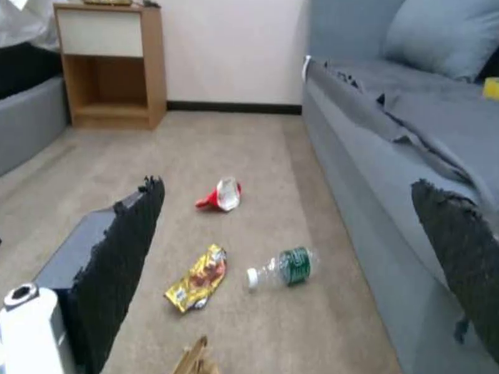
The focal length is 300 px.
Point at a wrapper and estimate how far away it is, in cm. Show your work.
Location: (197, 278)
Opposite edges: (176, 308), (226, 255)
Size in pixels = √((226 - 176)² + (308 - 255)²) = 73 px
Physical size ≈ 16.8 cm
Depth = focal length × physical size / size in pixels = 300 × 16.8 / 73 = 69.0 cm
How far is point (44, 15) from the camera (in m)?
1.283
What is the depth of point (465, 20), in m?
1.046
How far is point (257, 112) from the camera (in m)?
1.889
